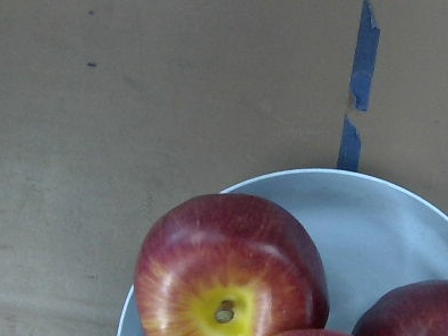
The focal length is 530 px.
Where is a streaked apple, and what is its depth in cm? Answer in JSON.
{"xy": [229, 271], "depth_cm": 18.0}
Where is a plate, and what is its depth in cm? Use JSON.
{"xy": [381, 237], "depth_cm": 23.9}
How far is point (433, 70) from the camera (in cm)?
24.1
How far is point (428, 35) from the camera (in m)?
0.24
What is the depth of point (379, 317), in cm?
20.2
